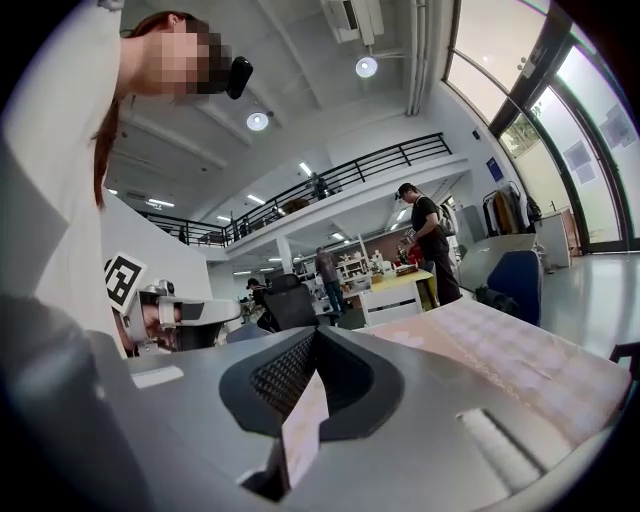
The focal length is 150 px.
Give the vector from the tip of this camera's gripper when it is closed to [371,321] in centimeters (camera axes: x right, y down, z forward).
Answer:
(34.9, 39.1, 80.0)

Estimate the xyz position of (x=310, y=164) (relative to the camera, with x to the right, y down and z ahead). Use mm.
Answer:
(-353, -3744, 5826)

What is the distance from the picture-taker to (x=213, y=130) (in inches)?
136.90

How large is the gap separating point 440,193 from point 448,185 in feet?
2.117

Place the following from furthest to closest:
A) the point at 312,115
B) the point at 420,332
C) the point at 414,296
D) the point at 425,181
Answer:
the point at 312,115
the point at 425,181
the point at 414,296
the point at 420,332

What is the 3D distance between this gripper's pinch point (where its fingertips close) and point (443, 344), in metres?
0.495

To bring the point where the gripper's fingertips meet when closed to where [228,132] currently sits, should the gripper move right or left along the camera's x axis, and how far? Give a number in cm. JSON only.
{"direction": "left", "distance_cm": 302.1}

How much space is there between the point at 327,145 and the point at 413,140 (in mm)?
2567

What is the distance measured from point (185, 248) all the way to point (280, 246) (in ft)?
7.666

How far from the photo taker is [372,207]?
394.5 cm

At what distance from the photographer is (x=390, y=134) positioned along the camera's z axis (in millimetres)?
3443

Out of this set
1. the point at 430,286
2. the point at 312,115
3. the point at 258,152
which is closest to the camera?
the point at 430,286

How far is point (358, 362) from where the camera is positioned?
80 millimetres

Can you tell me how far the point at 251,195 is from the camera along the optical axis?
21.901 feet

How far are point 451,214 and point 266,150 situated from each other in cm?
554.1

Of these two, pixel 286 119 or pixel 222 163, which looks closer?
pixel 286 119

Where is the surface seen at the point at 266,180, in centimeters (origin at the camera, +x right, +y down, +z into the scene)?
(-230.1, -320.5, 607.8)

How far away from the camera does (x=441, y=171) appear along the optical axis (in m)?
2.765

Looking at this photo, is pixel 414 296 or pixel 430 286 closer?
pixel 414 296

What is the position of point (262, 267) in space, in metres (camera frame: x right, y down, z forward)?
(-2.788, 0.700, 7.198)

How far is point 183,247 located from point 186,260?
0.859 ft

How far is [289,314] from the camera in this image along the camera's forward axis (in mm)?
1463

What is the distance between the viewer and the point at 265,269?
7.309 meters

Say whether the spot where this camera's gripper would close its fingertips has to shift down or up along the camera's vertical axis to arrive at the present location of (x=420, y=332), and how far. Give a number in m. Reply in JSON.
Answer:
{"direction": "down", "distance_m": 0.238}

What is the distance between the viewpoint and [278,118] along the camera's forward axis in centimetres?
385.6

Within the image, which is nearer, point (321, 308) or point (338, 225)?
point (321, 308)

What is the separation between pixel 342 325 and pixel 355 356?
3.011m
